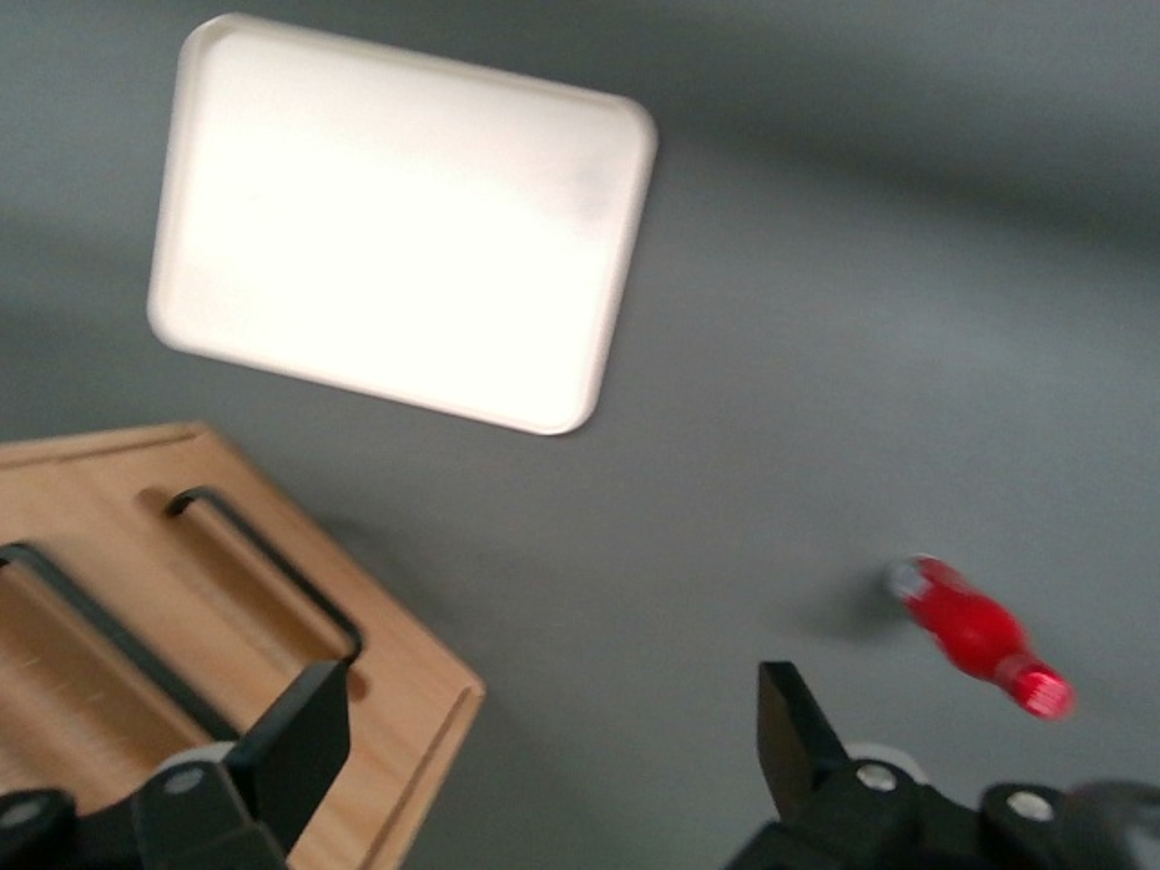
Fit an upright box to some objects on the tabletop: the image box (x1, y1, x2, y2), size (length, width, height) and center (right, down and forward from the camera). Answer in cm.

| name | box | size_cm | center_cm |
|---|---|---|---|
| red bottle | [888, 556, 1075, 720] | [4.2, 3.9, 18.5] | [26.5, 12.9, 48.0] |

